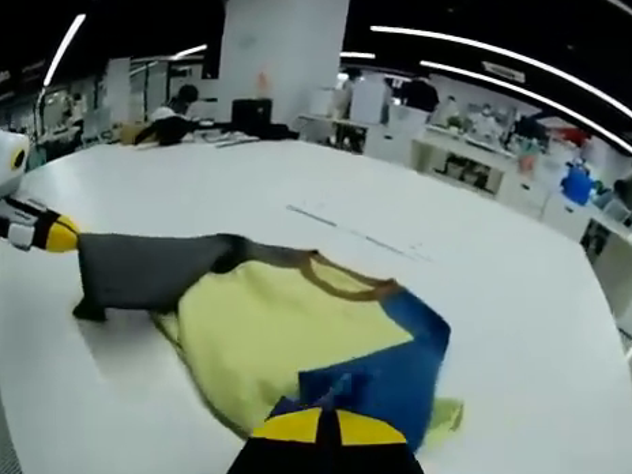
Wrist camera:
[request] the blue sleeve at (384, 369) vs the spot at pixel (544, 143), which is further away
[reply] the spot at pixel (544, 143)
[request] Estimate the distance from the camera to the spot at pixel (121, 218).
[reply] 49.1 cm
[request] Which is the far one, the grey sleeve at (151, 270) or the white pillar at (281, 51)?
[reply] the white pillar
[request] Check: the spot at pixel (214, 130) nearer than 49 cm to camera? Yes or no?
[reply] no
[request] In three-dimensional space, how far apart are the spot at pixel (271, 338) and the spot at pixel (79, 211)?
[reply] 59.6 cm
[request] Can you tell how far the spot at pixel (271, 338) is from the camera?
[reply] 27.3 cm
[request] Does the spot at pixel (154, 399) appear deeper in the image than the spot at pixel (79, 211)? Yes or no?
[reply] no
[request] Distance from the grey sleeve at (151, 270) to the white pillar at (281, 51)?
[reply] 299.8 cm
